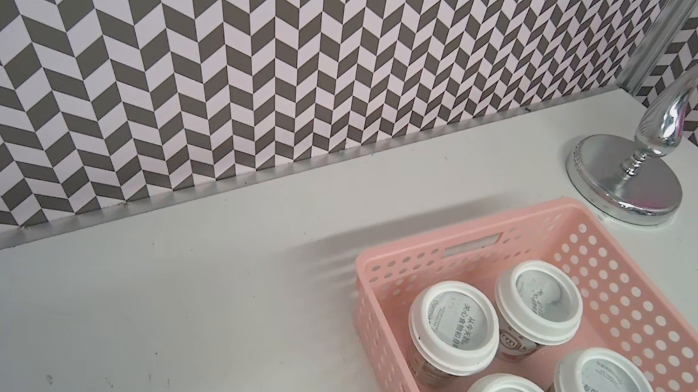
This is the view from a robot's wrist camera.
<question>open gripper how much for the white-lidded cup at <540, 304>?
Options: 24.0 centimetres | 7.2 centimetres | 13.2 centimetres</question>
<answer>7.2 centimetres</answer>
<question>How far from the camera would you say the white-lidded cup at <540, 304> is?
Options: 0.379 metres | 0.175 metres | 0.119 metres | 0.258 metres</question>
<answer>0.379 metres</answer>
